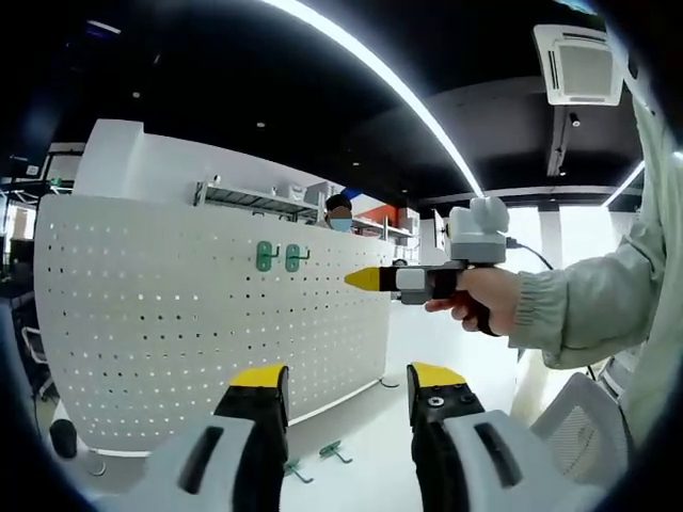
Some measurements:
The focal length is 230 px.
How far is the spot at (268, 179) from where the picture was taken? I'd estimate 288 centimeters.
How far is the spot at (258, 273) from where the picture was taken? I'd estimate 31 centimeters.
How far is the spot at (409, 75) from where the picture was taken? I'd estimate 159 centimeters.
